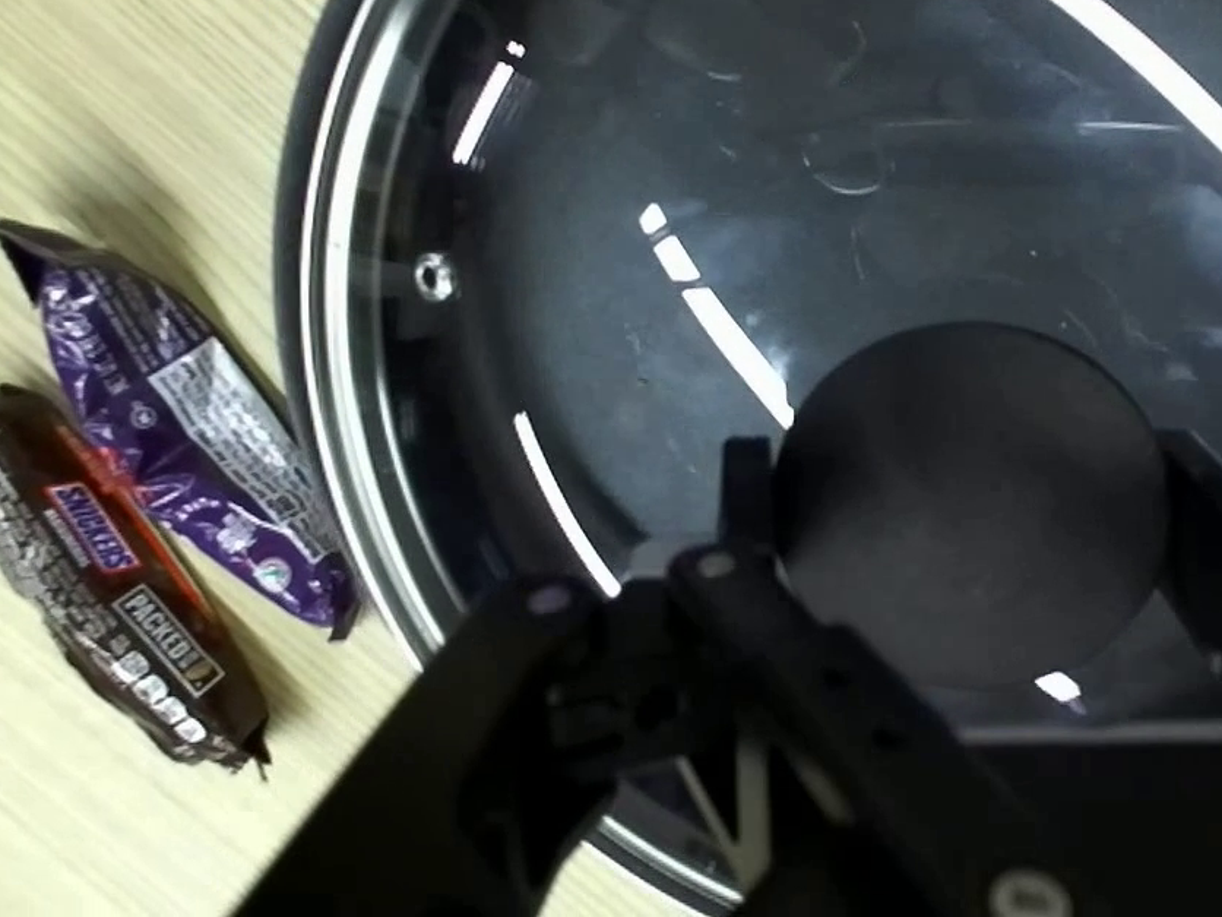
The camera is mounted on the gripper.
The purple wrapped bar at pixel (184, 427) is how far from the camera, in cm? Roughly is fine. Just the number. 29
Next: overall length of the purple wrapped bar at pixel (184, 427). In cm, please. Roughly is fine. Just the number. 13
